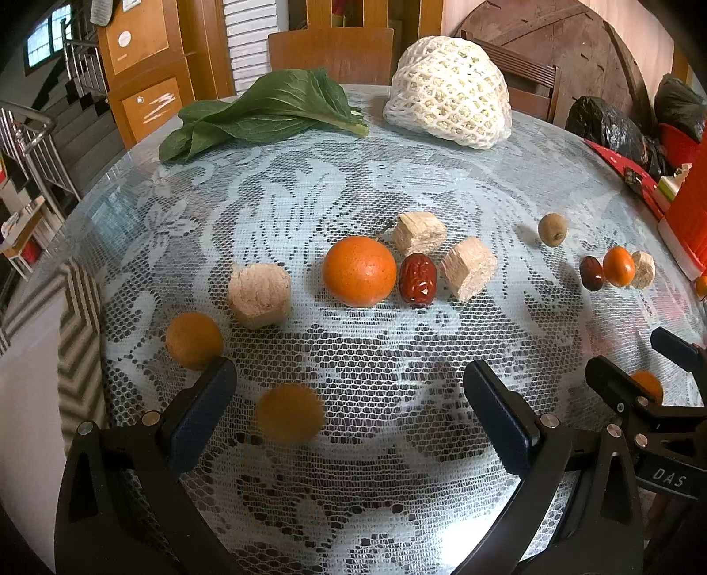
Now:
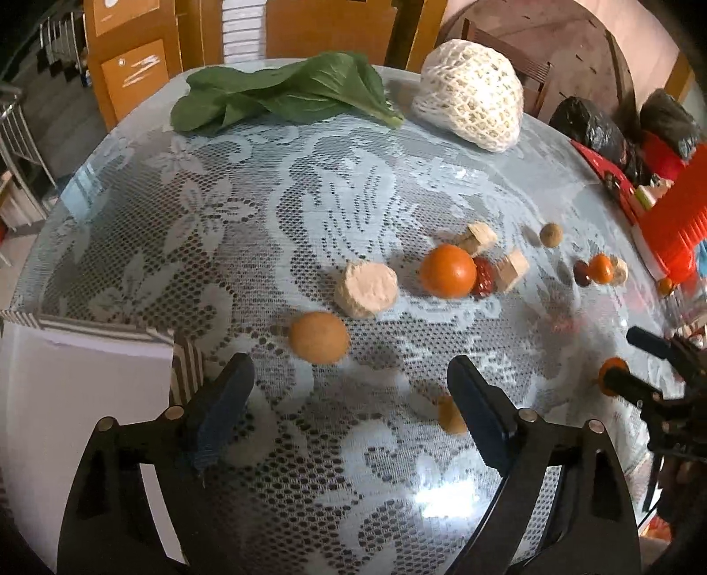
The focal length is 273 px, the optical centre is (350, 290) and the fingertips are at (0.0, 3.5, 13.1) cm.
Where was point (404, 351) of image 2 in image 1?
[304, 370]
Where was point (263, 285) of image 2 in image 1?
[182, 293]
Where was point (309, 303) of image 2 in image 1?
[215, 310]
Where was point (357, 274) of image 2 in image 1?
[243, 277]
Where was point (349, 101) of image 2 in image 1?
[313, 116]
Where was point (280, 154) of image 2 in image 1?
[236, 173]
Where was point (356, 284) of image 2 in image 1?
[239, 287]
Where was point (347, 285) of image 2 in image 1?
[230, 289]
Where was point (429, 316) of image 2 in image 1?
[346, 331]
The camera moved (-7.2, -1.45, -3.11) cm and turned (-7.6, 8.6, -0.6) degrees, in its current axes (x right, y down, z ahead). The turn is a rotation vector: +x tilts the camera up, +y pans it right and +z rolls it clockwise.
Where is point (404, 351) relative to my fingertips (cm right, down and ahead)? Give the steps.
In image 1: (304, 370)
Lens distortion: small
Without the rotation = (304, 370) rotated by (7.6, -8.6, 0.6) degrees = (262, 333)
Shift in x = 262 - 404 = -142 px
Pixels from centre = 262 - 350 = -88 px
Depth = (focal length * move right - pixels from centre * move ahead) / shift = (273 * (-7.2) - (-88) * (-3.11)) / (-142) = (-1965.6 - 273.68) / (-142) = -2239.28 / (-142) = 15.8 cm
Right of the camera ≈ 3.2 cm
Down from the camera ≈ 3.7 cm
Offset = (right, down, depth) - fingertips = (3.2, 3.7, 15.8) - (0.0, 3.5, 13.1) = (3.2, 0.2, 2.7) cm
Between the fingers? no
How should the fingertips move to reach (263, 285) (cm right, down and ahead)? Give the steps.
In image 1: (182, 293)
Lens distortion: too large to triangulate
Depth ≈ 15.9 cm
Right of the camera ≈ -5.3 cm
Down from the camera ≈ -0.3 cm
Offset = (right, down, depth) - fingertips = (-5.3, -0.3, 15.9) - (0.0, 3.5, 13.1) = (-5.3, -3.8, 2.8) cm
Between the fingers? no
